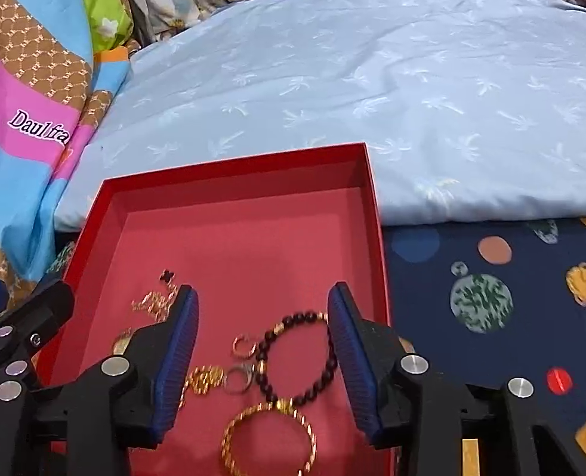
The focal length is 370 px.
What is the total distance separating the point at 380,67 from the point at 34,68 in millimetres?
559

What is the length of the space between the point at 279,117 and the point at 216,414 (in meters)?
0.332

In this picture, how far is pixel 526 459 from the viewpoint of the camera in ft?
0.164

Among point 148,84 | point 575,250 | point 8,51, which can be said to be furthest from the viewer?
point 148,84

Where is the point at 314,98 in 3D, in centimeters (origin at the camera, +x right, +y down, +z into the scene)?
(2.9, -17.5, 44.2)

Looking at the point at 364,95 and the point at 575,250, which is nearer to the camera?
the point at 575,250

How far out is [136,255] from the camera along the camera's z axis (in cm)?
31.5

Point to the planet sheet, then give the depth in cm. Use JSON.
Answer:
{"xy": [559, 311], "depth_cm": 22.7}

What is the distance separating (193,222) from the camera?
0.324 m

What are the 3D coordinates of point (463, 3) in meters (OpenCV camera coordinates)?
(0.402, -0.512, 0.647)

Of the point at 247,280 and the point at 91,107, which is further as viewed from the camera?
the point at 91,107

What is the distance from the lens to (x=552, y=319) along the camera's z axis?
0.224 m

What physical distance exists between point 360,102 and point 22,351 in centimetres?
41.7

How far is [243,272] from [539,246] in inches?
10.05

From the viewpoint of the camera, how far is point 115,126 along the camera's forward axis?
50.1 centimetres

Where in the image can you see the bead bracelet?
[299,358]

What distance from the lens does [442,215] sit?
0.963 ft

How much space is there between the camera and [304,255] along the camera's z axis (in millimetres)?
284

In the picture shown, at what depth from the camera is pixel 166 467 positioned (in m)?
0.202
